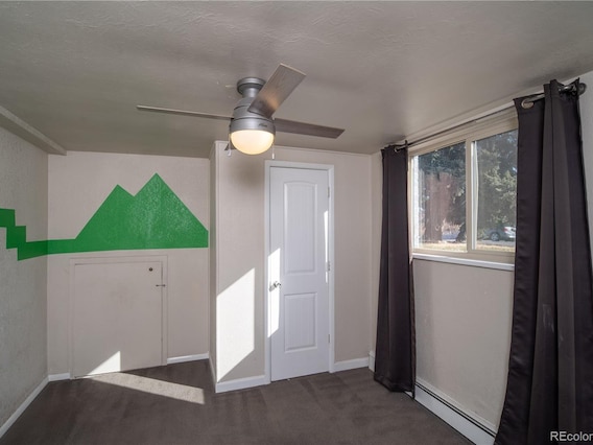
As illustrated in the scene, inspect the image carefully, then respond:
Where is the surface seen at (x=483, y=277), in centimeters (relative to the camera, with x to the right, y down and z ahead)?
(129, 38, 215)

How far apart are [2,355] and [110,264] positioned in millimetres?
1144

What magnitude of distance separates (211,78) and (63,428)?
2.71 metres

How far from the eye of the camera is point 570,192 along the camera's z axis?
64.0 inches

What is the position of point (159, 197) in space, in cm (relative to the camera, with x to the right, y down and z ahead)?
(-154, -27, 330)

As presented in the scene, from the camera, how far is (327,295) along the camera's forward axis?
3.16 m

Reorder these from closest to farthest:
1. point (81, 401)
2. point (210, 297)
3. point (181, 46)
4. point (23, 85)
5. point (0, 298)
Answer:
point (181, 46), point (23, 85), point (0, 298), point (81, 401), point (210, 297)

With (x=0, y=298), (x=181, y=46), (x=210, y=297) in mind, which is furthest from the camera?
(x=210, y=297)

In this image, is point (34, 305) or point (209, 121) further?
point (34, 305)

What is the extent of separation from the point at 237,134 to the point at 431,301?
2.12 meters

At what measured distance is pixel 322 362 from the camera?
3.13 meters

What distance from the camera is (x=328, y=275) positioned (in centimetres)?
316

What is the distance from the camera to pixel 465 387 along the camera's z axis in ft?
7.49

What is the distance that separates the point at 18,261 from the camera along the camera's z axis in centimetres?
236

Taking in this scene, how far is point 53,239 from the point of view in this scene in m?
2.94

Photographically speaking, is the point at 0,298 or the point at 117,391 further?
the point at 117,391

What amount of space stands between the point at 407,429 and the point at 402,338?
68cm

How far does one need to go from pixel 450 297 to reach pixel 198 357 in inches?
106

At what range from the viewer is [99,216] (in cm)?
310

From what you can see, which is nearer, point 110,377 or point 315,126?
point 315,126

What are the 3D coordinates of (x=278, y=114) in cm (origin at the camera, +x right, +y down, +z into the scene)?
(-13, -76, 211)

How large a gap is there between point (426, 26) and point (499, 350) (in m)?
2.00

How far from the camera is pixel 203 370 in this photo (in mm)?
3159
